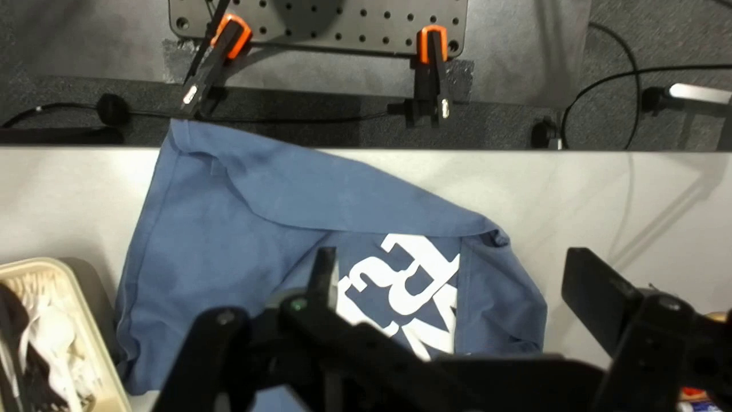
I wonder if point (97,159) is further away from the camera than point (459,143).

No.

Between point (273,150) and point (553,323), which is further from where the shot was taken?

point (553,323)

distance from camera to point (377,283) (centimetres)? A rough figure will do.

52

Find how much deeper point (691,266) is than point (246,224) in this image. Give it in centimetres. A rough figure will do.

14

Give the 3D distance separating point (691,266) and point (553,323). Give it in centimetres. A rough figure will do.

22

